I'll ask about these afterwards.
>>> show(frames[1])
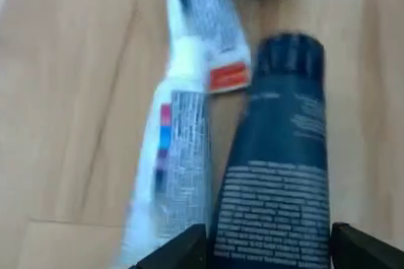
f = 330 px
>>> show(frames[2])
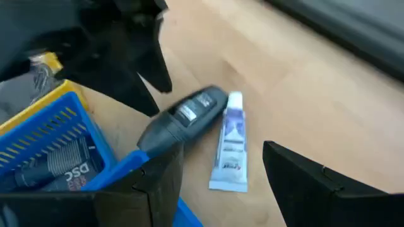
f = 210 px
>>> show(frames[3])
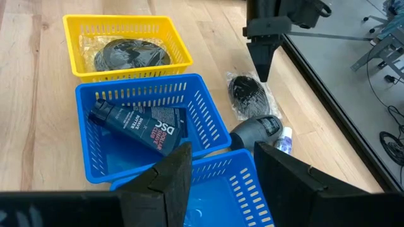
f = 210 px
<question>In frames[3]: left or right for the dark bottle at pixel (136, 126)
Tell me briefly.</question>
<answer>The answer is left.</answer>
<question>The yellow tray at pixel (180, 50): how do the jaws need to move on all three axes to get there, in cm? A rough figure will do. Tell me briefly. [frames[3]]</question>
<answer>Move 5 cm left, 4 cm up and 23 cm forward.</answer>
